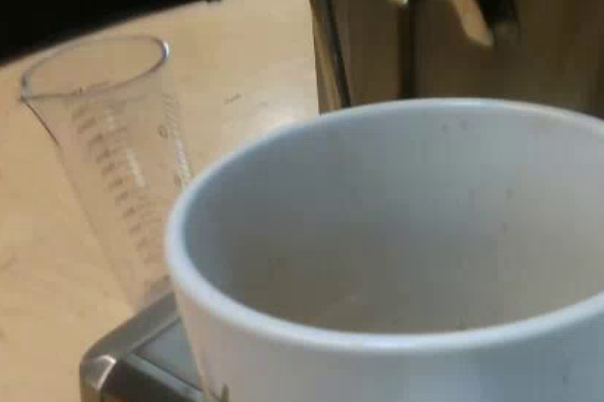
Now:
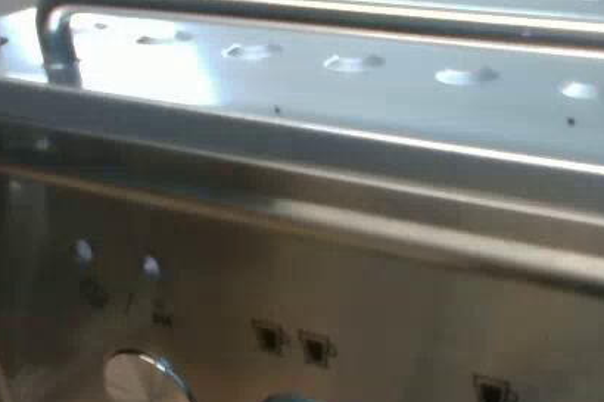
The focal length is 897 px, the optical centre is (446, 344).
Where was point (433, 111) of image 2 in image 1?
out of view
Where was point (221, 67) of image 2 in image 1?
out of view
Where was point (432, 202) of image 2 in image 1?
out of view
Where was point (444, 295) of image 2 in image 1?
out of view
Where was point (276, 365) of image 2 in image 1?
out of view
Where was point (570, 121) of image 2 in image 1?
out of view
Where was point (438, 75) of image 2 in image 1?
out of view
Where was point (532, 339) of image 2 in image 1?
out of view
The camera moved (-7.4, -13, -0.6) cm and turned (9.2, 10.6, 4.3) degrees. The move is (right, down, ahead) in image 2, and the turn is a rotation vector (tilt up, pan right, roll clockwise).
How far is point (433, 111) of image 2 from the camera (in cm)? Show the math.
In image 1: out of view, so can't triangulate
Depth by eye ≈ 11.0 cm
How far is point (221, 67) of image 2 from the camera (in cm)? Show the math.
In image 1: out of view, so can't triangulate
Depth by eye ≈ 12.9 cm
